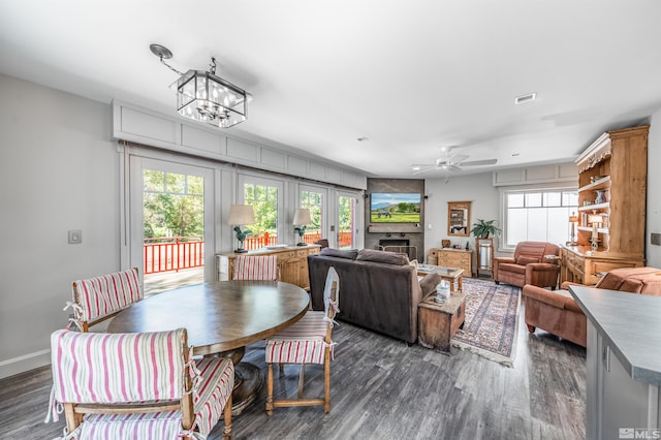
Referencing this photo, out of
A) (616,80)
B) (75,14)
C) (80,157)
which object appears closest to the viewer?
(75,14)

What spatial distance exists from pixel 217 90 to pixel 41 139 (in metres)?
2.08

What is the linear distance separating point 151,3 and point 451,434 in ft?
10.6

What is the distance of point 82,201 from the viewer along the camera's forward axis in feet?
8.95

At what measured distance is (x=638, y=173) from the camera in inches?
119

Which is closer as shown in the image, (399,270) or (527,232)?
(399,270)

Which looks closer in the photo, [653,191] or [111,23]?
[111,23]

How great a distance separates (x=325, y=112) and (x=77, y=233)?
2.99 m

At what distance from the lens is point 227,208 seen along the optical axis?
13.3ft

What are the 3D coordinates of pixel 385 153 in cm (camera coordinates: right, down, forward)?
(104, -126, 479)

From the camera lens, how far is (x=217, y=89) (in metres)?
1.92

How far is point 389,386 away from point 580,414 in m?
1.34

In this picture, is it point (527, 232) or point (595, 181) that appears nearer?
point (595, 181)

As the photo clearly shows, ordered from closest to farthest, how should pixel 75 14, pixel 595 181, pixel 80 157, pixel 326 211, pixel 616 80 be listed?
pixel 75 14 → pixel 616 80 → pixel 80 157 → pixel 595 181 → pixel 326 211

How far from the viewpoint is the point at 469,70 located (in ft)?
6.93

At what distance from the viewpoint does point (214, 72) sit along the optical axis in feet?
6.86

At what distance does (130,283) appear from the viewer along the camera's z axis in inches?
85.9

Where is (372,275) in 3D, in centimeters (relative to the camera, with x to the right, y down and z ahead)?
(48, 64, 293)

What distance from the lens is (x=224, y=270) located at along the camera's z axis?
3764 mm

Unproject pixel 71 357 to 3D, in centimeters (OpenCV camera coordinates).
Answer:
(-98, 52, 96)

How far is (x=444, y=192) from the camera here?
23.8 feet

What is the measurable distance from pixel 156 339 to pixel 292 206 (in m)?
4.24

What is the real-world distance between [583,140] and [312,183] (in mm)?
4620
